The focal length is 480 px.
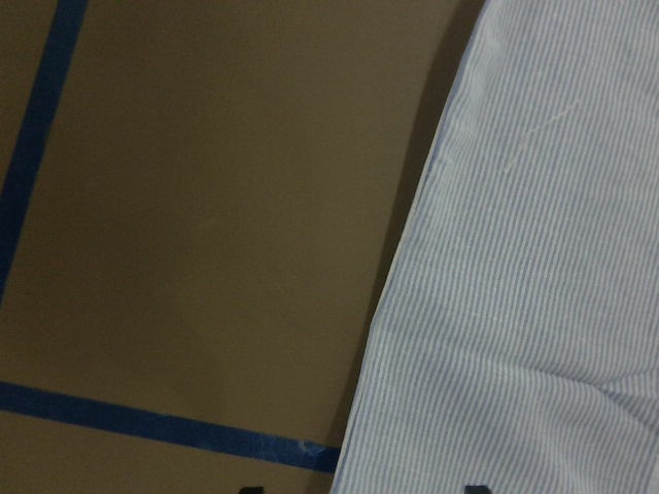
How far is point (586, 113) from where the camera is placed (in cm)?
20.0

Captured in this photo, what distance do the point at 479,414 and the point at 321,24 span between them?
16.4cm

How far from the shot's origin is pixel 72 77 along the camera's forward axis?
0.174m

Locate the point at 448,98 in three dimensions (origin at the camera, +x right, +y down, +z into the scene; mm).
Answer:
(47, -61, 192)

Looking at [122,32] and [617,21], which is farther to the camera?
[617,21]

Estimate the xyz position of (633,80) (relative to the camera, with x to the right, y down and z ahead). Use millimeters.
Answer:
(130, -72, 203)

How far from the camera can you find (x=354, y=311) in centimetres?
18.8

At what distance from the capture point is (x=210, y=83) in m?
0.181

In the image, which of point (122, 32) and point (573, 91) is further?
point (573, 91)

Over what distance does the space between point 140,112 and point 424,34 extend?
0.379 feet

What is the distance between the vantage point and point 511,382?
18.8cm

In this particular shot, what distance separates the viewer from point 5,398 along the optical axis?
0.552ft

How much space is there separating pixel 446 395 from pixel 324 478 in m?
0.057

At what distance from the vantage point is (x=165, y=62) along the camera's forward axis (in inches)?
7.03

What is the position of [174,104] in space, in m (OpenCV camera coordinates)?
(-0.058, -0.054, 0.179)

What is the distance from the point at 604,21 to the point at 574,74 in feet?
0.094

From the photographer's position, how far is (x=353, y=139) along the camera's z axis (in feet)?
0.620

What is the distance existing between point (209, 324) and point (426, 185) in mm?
99

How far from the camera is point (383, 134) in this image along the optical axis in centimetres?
19.1

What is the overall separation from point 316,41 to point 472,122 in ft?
0.227
